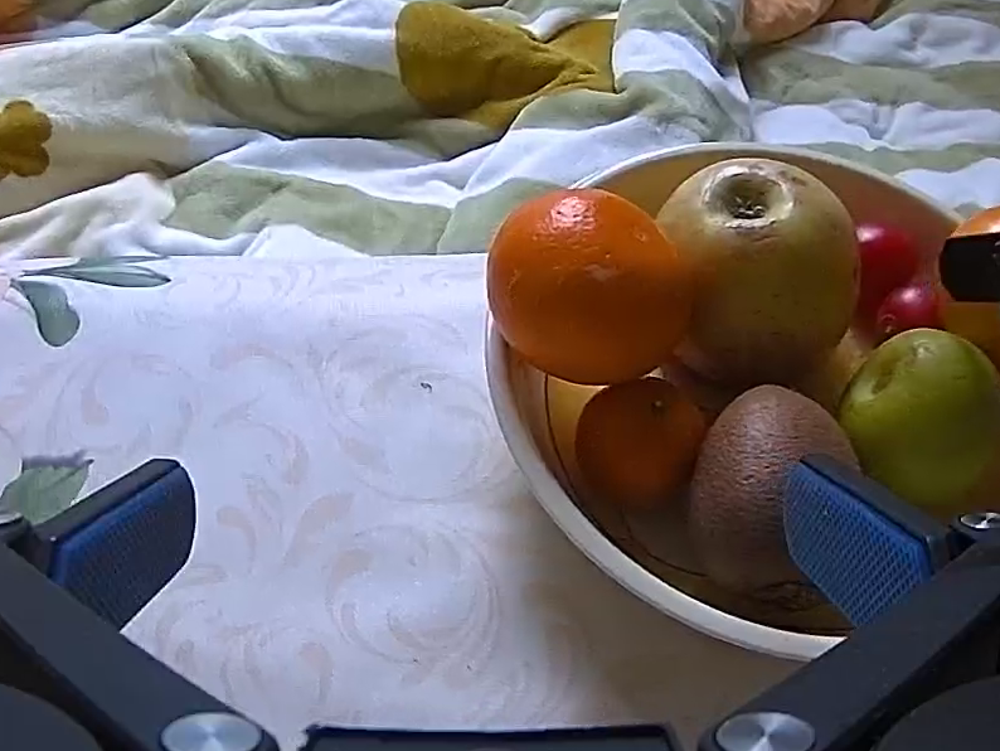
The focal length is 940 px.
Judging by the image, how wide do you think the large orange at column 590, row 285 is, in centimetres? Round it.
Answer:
5
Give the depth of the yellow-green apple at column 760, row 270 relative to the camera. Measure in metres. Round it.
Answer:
0.26
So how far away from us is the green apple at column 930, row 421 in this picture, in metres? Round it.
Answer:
0.24
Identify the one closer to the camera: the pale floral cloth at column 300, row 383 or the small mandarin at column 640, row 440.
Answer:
small mandarin
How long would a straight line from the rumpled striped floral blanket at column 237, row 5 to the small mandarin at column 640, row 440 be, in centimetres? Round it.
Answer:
62
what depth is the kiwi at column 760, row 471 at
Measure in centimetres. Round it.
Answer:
22
